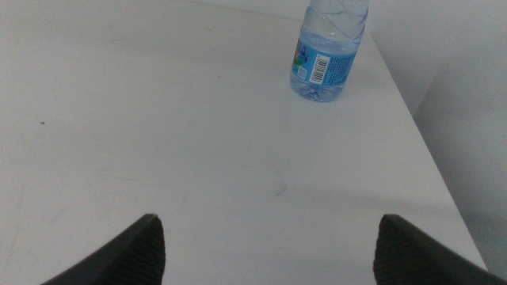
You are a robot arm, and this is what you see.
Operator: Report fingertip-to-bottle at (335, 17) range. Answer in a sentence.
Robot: From the fingertips, the distance to the bottle at (335, 17) comes to 31 cm.
